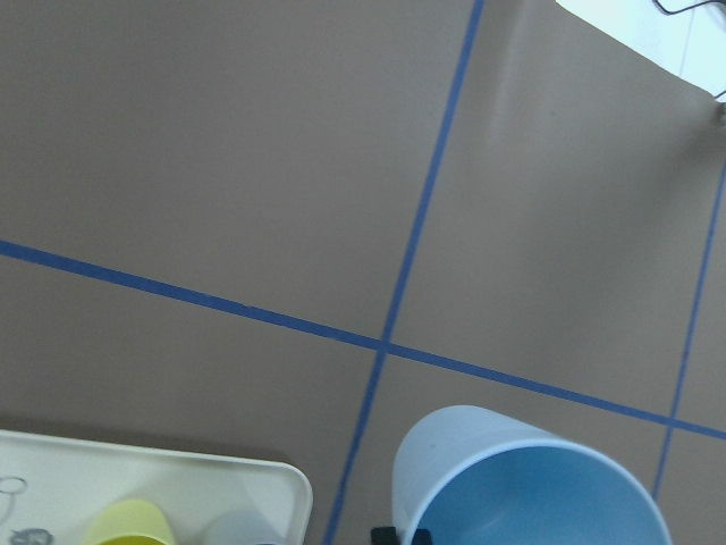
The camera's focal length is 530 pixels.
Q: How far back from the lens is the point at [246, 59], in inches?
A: 17.3
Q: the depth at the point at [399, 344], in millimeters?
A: 486
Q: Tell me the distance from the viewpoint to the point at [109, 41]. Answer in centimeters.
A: 40.3
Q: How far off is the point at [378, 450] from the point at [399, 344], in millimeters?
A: 97
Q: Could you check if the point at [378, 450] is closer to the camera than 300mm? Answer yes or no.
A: No
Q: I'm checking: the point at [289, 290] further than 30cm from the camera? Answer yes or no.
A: Yes
